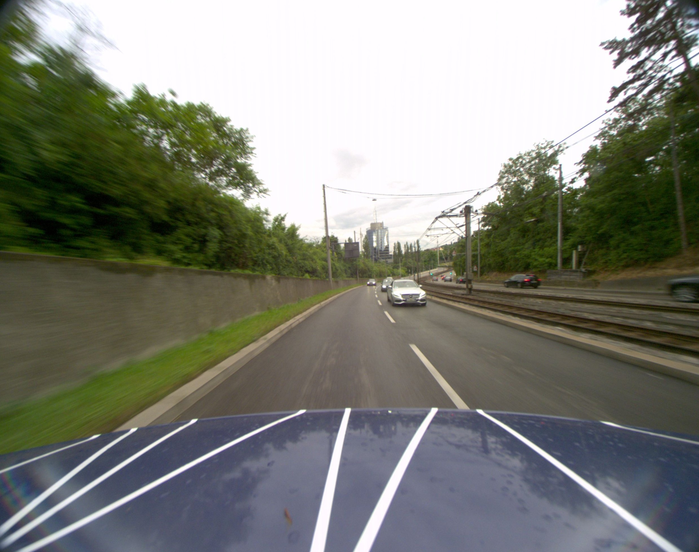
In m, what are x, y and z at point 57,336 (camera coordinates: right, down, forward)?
(-3.59, 0.75, 3.12)

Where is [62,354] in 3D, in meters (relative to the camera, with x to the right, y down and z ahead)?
(-3.54, 0.97, 3.12)

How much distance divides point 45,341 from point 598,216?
29917 mm

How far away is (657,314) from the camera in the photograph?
8619 mm

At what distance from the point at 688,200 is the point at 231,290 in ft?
106

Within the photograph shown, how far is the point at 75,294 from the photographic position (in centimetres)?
339

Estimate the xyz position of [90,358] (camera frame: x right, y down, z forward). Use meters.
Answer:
(-3.53, 1.13, 3.45)

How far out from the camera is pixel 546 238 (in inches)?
1199

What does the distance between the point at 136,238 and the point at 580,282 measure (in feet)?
102

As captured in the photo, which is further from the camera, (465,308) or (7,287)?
(465,308)

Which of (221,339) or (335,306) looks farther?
(335,306)

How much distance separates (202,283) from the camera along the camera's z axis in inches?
245

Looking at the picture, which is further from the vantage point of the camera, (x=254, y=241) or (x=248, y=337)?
(x=254, y=241)

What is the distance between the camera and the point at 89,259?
17.2 ft

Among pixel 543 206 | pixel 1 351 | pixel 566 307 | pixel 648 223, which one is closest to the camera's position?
pixel 1 351

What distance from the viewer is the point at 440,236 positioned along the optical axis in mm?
20284

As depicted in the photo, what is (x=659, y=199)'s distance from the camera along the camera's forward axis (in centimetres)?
2275

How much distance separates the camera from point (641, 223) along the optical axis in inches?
762

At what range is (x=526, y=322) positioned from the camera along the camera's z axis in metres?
9.28

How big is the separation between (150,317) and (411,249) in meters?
42.5

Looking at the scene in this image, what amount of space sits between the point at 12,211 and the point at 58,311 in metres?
2.39

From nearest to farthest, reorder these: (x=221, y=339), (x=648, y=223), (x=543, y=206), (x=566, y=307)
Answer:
(x=221, y=339) < (x=566, y=307) < (x=648, y=223) < (x=543, y=206)

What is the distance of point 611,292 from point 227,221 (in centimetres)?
2608
